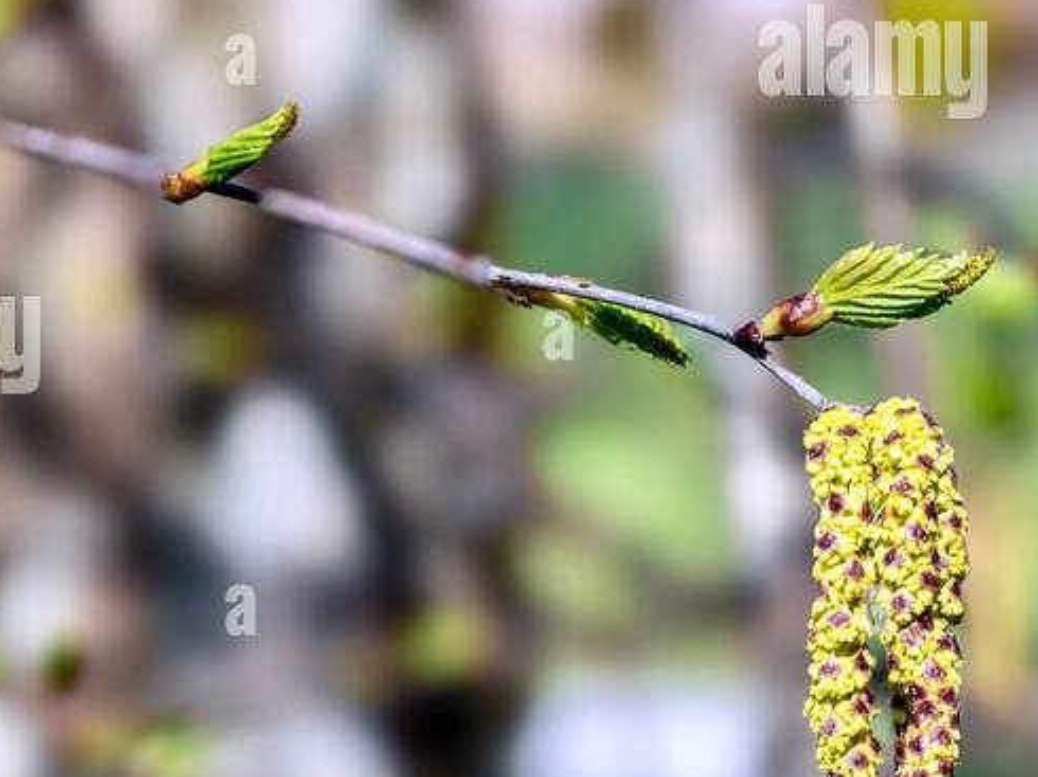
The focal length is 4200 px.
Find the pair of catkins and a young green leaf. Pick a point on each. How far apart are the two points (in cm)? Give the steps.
Pair of catkins: pixel (920, 674), depth ~ 28.4 cm
Young green leaf: pixel (878, 288), depth ~ 29.9 cm
Offset in the image plane ~ 2.7 cm
Depth offset = 29.9 - 28.4 = 1.5 cm
Total distance = sqrt(offset in the image plane**2 + depth offset**2) = sqrt(2.7**2 + 1.5**2) = 3.1 cm
